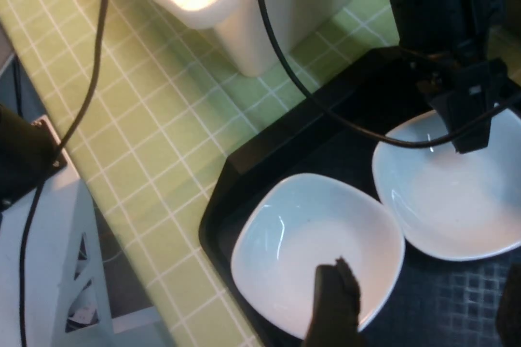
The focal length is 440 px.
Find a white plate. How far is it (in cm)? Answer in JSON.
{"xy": [318, 222], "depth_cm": 38.7}
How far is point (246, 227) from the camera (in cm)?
38.0
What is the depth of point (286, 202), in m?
0.387
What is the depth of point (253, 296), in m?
0.357
